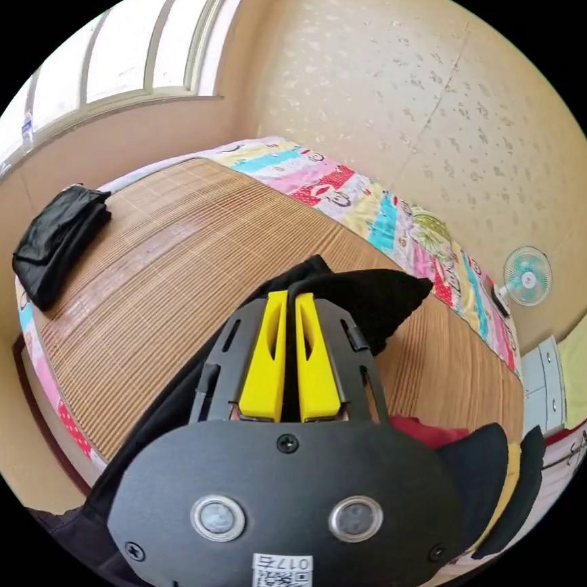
camera range to pixel (230, 434): 4.4 centimetres.
true distance pixel (360, 359) to pixel (230, 434): 5.8 centimetres.
farther target (pixel (366, 225), pixel (412, 383)): Pixel (366, 225).
pixel (248, 364) observed depth: 7.2 centimetres.
pixel (234, 404) range from camera: 5.9 centimetres.
pixel (360, 359) distance from viewpoint: 7.5 centimetres.
